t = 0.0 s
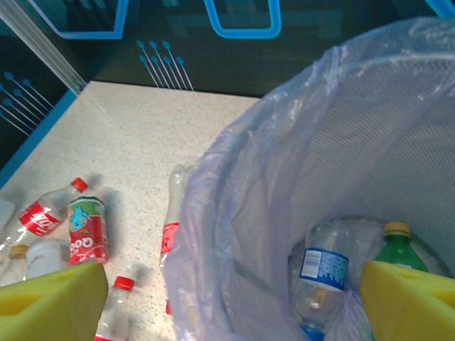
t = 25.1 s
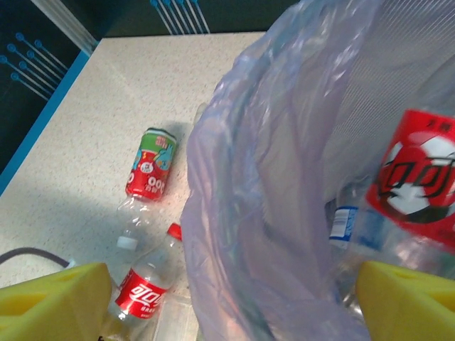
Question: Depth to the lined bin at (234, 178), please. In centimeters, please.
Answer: 13.6 cm

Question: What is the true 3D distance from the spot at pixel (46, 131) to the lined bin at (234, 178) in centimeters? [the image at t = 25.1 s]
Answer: 74.4 cm

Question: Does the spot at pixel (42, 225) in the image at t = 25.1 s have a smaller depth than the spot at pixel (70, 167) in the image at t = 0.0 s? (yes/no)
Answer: yes

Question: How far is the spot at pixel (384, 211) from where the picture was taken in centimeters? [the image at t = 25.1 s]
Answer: 17.4 cm

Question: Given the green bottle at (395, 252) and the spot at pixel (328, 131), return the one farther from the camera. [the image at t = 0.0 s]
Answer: the green bottle at (395, 252)

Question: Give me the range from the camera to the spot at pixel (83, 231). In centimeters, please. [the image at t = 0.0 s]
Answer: 47.7 cm

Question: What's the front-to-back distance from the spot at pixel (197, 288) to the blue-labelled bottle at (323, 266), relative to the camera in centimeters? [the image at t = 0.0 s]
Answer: 21.5 cm

